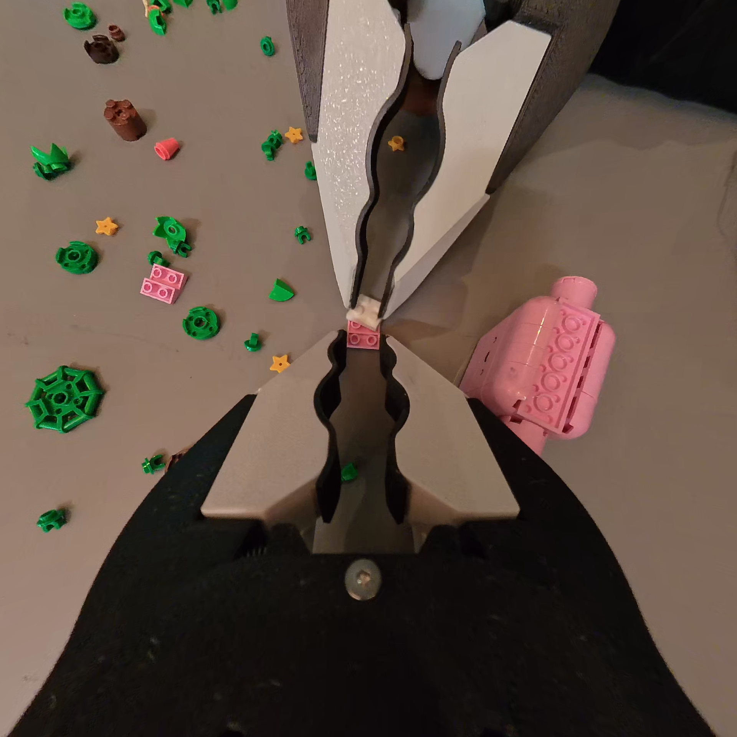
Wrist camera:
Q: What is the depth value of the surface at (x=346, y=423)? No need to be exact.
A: 15 cm.
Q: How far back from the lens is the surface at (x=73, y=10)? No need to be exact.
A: 18 cm.
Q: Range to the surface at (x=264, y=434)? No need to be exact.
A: 8 cm.
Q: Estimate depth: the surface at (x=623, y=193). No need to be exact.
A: 18 cm.
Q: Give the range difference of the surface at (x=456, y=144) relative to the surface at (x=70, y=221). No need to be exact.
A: -6 cm.
